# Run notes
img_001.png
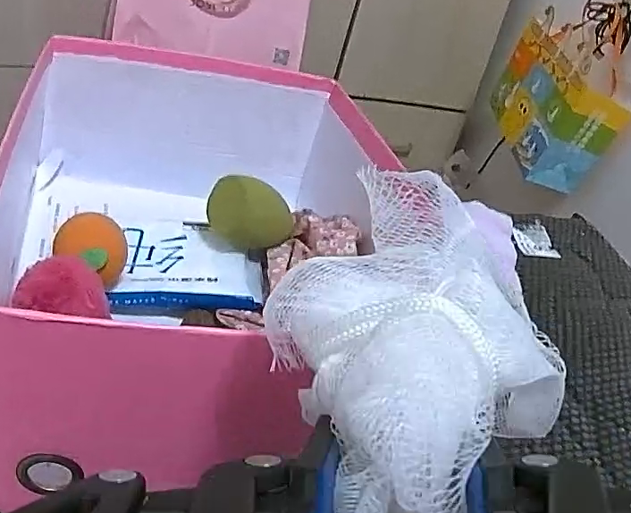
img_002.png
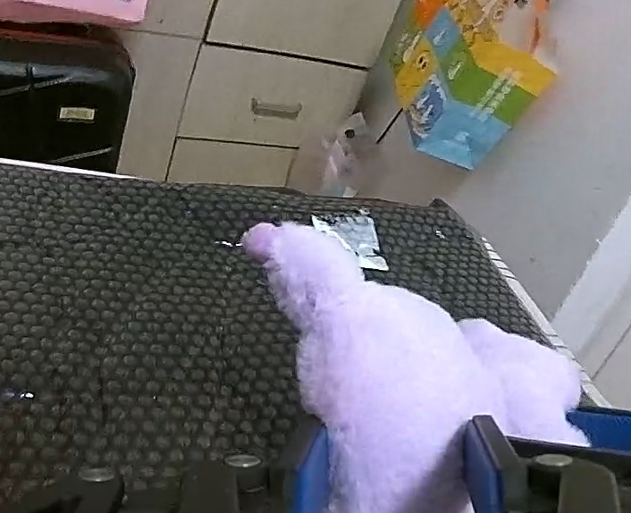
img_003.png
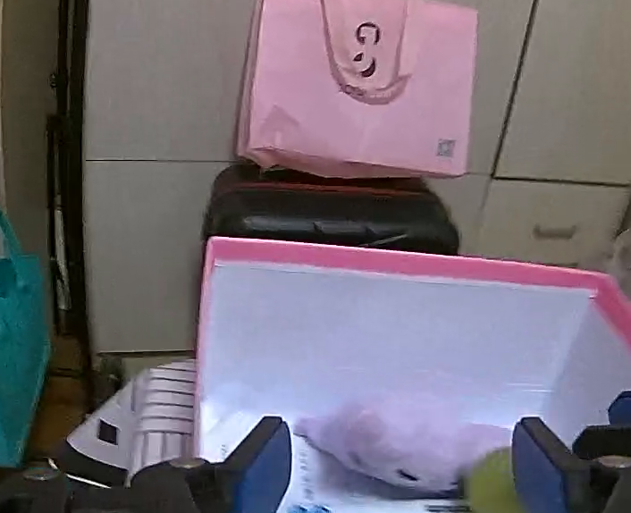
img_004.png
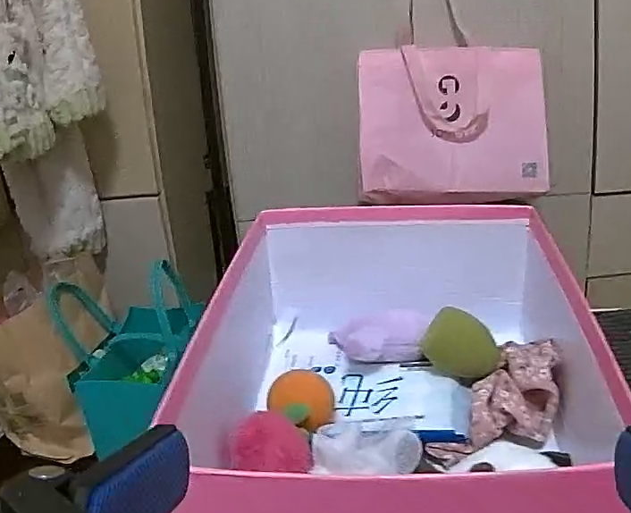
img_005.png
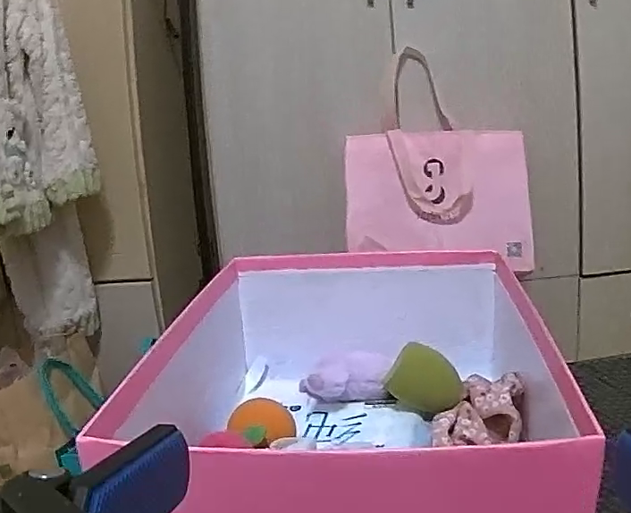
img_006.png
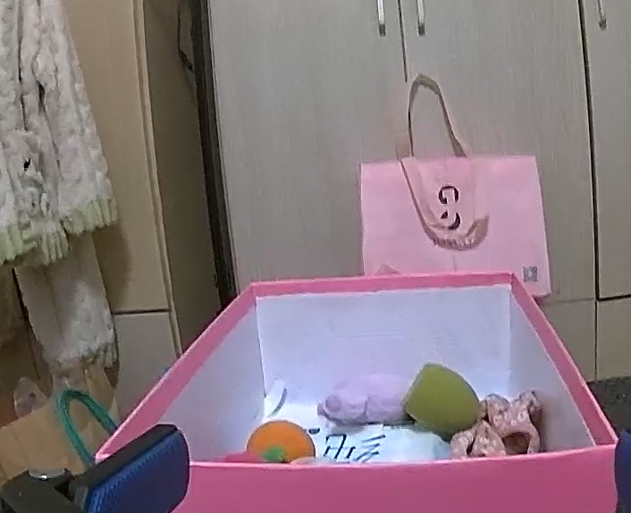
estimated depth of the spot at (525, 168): 112.2 cm.
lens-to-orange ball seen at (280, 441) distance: 38.0 cm.
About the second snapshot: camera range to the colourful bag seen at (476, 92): 83.8 cm.
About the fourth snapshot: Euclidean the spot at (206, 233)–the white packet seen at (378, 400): 117.6 cm.
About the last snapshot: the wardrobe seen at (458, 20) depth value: 116.4 cm.
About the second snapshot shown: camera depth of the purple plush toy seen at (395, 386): 14.8 cm.
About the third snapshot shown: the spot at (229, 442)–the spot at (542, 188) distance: 102.5 cm.
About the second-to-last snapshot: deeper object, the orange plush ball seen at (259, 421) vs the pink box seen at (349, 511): The orange plush ball.
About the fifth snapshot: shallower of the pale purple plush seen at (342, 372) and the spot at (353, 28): The pale purple plush seen at (342, 372).
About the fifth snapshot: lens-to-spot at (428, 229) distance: 110.9 cm.
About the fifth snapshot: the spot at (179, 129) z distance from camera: 150.8 cm.
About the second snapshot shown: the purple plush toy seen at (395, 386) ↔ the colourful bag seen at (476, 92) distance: 75.6 cm.
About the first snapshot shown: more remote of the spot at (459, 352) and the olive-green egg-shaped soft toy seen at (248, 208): The olive-green egg-shaped soft toy seen at (248, 208).
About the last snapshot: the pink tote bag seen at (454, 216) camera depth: 112.2 cm.
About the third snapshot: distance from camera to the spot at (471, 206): 119.8 cm.
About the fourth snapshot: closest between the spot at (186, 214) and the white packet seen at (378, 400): The white packet seen at (378, 400).
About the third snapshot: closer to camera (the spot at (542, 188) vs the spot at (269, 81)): The spot at (269, 81).
